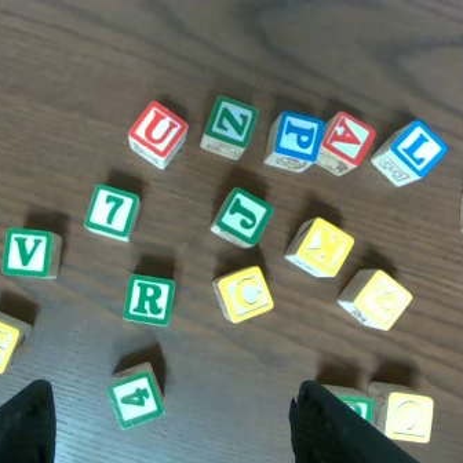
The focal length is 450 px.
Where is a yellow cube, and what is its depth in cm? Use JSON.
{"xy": [241, 287], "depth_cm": 29.1}
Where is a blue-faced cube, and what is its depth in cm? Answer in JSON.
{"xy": [407, 157], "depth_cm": 30.1}
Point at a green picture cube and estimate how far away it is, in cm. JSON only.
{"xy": [146, 303], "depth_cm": 28.9}
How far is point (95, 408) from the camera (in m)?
0.31
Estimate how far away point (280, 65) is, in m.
0.33
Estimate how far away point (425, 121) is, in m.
0.33
